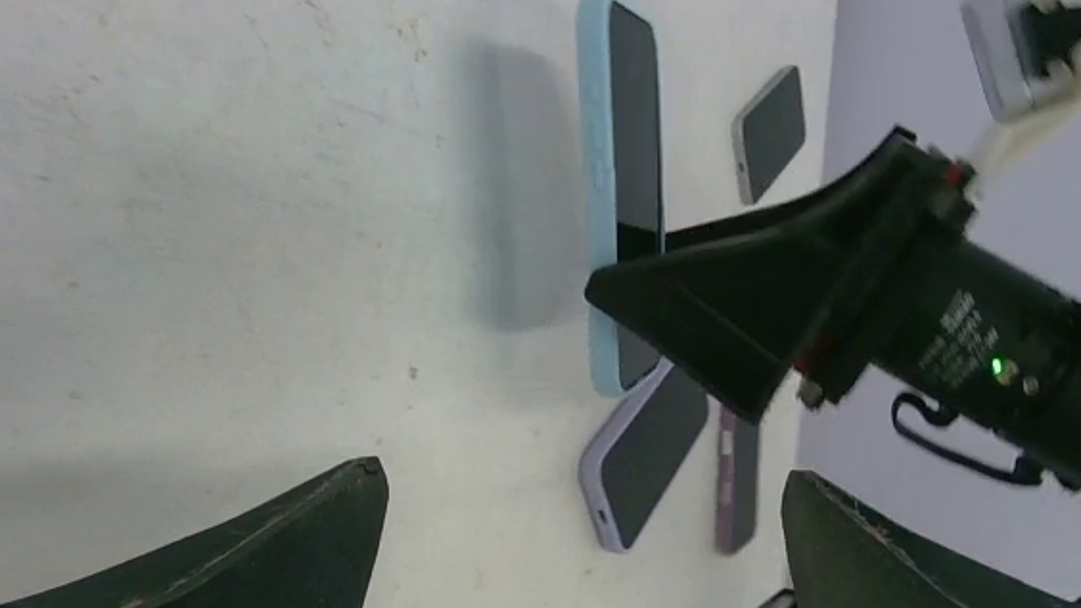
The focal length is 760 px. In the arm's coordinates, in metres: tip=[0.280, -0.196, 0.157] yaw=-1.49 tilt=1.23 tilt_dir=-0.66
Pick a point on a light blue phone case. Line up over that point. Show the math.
Light blue phone case: at (595, 4)
Where the gripper would land: (160, 425)
Error right in the image: about 0.106 m
Error up in the image: about 0.137 m
Image right, in the arm's axes = (cos(yaw), sin(yaw)) = (cos(-1.49), sin(-1.49)) = (0.081, -0.997)
Image up, in the arm's axes = (-sin(yaw), cos(yaw)) = (0.997, 0.081)
Move = error right * image right + error up * image up = 0.106 * (0.081, -0.997) + 0.137 * (0.997, 0.081) = (0.145, -0.095) m
Goal = tip + move = (0.280, -0.196) + (0.145, -0.095) = (0.425, -0.291) m
Length of the move = sqrt(0.145^2 + (-0.095)^2) = 0.173 m
Lined up to begin with (within 0.02 m)? 0.173 >= 0.02, so no
